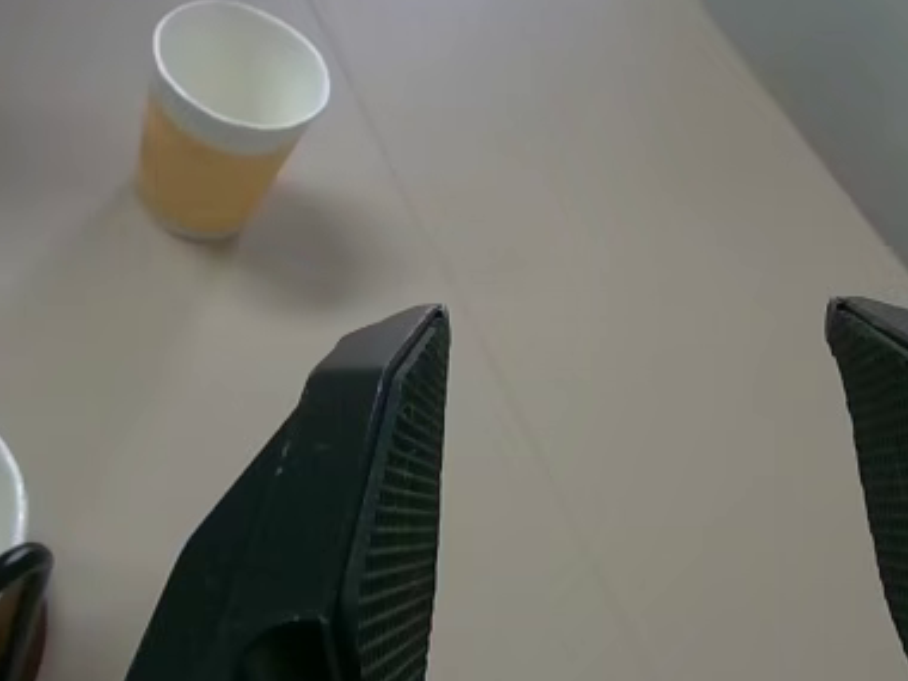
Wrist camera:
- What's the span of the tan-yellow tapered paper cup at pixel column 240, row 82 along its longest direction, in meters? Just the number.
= 0.100
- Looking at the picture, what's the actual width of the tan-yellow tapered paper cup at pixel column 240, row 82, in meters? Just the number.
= 0.060
